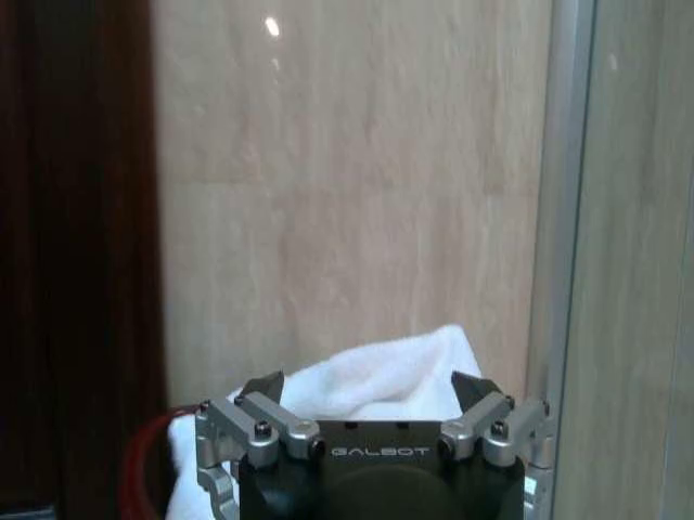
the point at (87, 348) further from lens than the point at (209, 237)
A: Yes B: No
A: Yes
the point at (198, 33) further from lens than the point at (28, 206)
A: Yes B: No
B: No
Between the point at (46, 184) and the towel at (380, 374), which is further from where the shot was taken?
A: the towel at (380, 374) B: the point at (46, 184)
B: the point at (46, 184)
